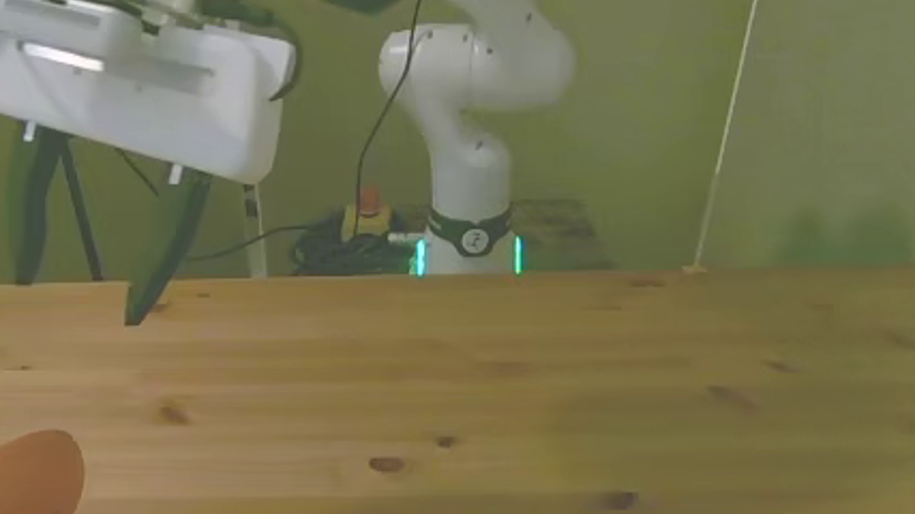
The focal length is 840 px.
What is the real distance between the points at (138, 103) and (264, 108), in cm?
7.5
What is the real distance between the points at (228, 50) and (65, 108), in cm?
11.1
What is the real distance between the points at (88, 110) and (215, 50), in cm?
8.8
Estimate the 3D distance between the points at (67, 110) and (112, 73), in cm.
3.7
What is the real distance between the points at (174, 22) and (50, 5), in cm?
7.9
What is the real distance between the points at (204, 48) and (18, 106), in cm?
13.1
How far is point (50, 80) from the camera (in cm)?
49.1
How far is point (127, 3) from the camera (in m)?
0.456
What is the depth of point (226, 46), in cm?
44.7
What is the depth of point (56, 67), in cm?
48.9
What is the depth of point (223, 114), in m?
0.450
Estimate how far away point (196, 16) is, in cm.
46.4
